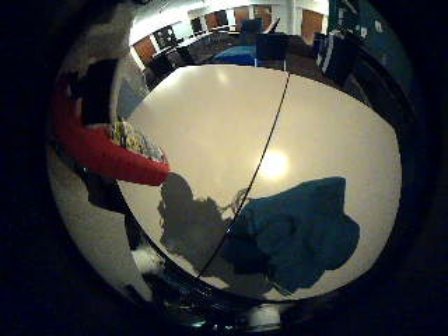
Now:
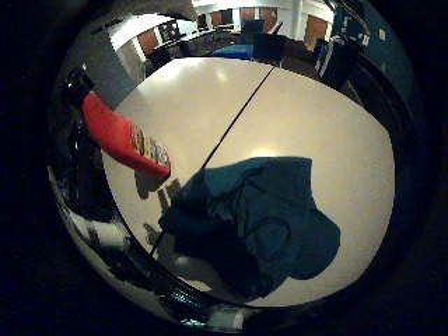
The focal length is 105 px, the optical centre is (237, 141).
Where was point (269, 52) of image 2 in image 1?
[271, 52]
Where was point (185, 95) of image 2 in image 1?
[204, 112]
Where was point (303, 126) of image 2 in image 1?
[328, 140]
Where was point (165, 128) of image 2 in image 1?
[191, 152]
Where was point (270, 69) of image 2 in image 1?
[286, 78]
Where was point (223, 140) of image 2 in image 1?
[260, 164]
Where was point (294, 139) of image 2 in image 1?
[323, 154]
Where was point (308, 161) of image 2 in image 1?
[342, 181]
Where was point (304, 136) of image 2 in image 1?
[330, 150]
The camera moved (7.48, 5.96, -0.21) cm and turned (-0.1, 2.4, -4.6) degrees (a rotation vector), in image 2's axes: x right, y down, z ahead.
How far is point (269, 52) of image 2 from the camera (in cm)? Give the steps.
Match in image 1: (271, 52)
Lens distortion: too large to triangulate
Estimated depth ≈ 109.2 cm
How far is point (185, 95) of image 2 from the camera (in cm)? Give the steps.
Match in image 1: (204, 112)
Lens distortion: too large to triangulate
Estimated depth ≈ 35.2 cm
